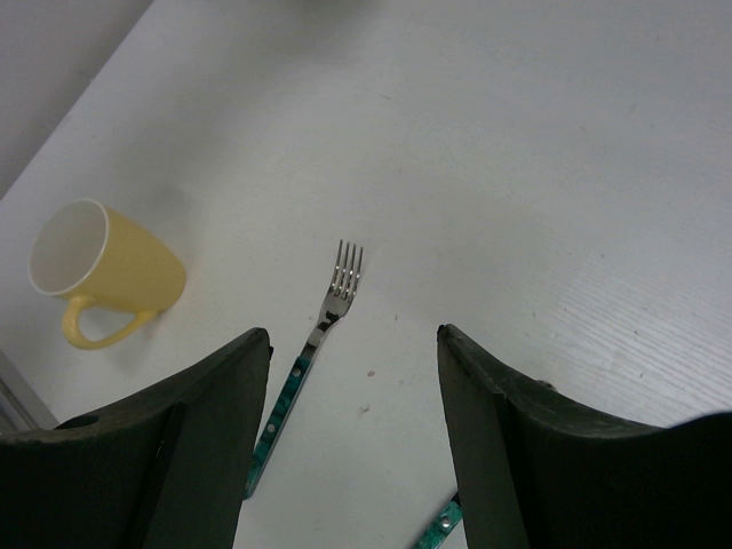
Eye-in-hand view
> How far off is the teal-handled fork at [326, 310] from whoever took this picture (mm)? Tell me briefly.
369 mm.
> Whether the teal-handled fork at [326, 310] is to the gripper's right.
no
